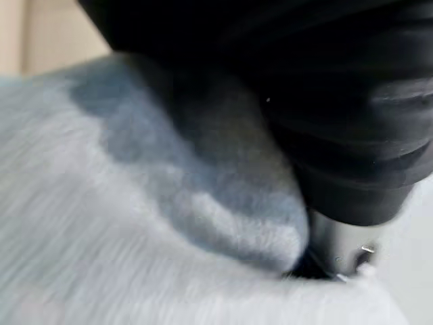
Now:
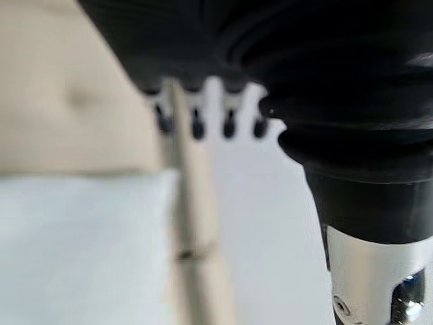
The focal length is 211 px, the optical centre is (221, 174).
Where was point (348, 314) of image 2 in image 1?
moved
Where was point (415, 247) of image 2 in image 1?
moved
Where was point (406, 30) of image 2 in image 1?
on the gripper
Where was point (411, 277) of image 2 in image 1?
moved
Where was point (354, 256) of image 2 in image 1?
moved
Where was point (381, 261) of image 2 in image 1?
moved
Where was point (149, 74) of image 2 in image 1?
on the gripper
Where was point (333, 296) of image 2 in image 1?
moved
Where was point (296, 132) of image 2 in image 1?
on the gripper
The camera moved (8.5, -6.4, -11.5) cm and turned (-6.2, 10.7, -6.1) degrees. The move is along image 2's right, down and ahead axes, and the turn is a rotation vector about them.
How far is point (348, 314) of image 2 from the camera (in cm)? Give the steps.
Match in image 1: it moved, so can't triangulate
Depth ~ 14.1 cm
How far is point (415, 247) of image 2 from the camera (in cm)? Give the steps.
Match in image 1: it moved, so can't triangulate
Depth ~ 10.3 cm
